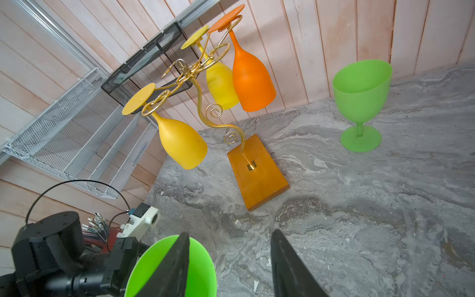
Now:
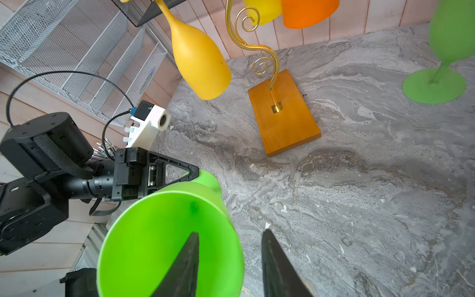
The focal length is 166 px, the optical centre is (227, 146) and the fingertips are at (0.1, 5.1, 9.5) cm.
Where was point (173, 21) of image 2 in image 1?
[159, 119]
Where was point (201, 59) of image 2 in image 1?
[182, 141]
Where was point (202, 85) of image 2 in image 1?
[184, 159]
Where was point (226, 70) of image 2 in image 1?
[203, 145]
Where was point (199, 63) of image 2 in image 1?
[180, 144]
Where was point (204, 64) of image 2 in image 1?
[184, 145]
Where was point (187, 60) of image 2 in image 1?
[171, 143]
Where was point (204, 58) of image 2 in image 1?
[184, 139]
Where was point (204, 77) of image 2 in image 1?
[185, 154]
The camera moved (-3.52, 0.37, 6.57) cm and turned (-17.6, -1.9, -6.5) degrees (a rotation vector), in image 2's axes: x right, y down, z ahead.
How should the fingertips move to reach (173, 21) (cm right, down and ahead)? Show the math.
Same point in image 1: (159, 119)
Lens distortion: small, but non-square pixels can throw off triangulation
Depth by eye: about 23.5 cm
Right of the camera: about -7.7 cm
Down from the camera: about -16.5 cm
From the fingertips = (right, down, depth) - fingertips = (-7.7, -16.5, 23.5) - (0.1, 5.1, 9.5) = (-7.8, -21.6, 14.0) cm
Between the fingers? no
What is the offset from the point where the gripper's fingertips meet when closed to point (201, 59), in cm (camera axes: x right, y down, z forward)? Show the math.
Same point in image 1: (182, 141)
Lens distortion: small, but non-square pixels can throw off triangulation
Depth by eye: about 26.0 cm
Right of the camera: about -4.1 cm
Down from the camera: about -12.7 cm
From the fingertips = (right, down, depth) - fingertips = (-4.1, -12.7, 26.0) - (0.1, 5.1, 9.5) = (-4.2, -17.8, 16.5) cm
Between the fingers? no
